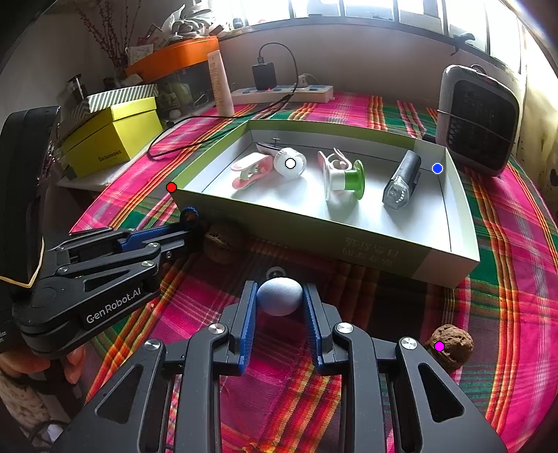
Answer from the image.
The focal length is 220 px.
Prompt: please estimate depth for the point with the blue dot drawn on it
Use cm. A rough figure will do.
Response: The point with the blue dot drawn on it has a depth from the camera of 18 centimeters.

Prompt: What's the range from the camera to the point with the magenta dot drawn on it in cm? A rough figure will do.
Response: As far as I can tell, the point with the magenta dot drawn on it is 7 centimeters from the camera.

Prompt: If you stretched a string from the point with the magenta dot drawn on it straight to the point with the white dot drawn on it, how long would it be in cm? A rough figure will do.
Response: The distance of the point with the magenta dot drawn on it from the point with the white dot drawn on it is about 18 centimeters.

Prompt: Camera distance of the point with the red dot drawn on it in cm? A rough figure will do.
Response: The distance from the camera to the point with the red dot drawn on it comes out to 16 centimeters.

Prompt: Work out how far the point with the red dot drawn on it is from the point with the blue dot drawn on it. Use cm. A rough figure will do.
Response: Between the point with the red dot drawn on it and the point with the blue dot drawn on it, the distance is 27 centimeters.

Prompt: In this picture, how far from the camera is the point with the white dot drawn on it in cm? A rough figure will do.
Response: The distance from the camera to the point with the white dot drawn on it comes out to 19 centimeters.

